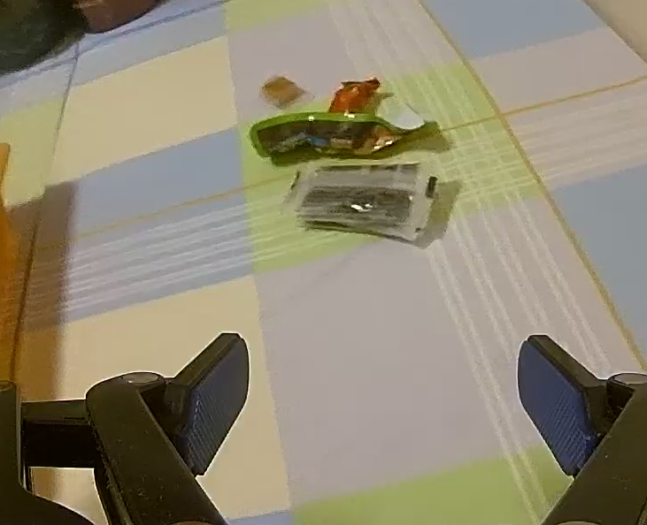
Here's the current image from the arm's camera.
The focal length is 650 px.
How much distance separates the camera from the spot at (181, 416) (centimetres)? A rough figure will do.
10 centimetres
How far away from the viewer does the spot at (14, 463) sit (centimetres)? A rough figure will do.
7 centimetres
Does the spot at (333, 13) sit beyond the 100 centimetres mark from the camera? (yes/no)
No
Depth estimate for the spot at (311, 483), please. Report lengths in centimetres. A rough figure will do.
30 centimetres
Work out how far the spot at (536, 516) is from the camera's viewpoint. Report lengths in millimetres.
257 millimetres
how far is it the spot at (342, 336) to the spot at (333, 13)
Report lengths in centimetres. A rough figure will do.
33 centimetres
